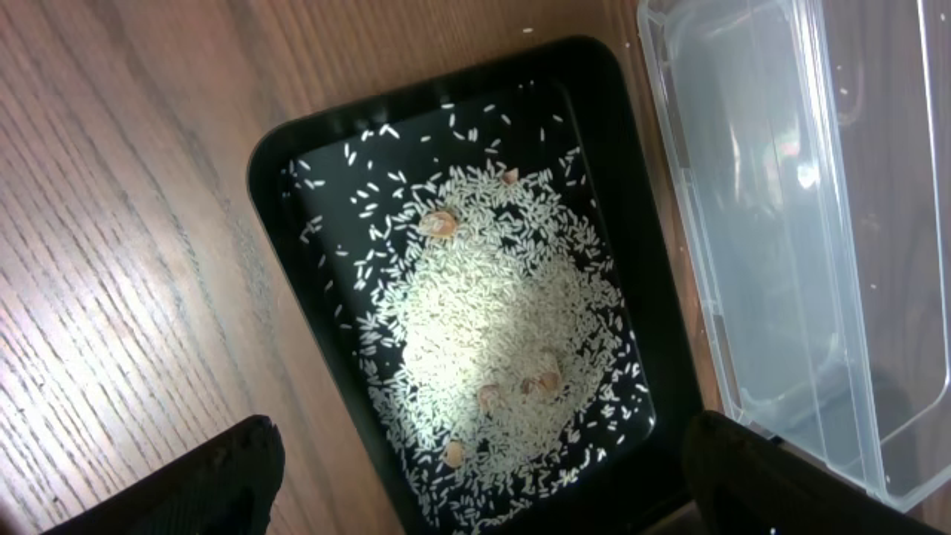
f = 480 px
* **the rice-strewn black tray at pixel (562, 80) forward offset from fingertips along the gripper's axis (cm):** 22
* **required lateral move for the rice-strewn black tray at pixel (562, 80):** right
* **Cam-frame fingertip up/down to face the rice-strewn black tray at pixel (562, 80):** up
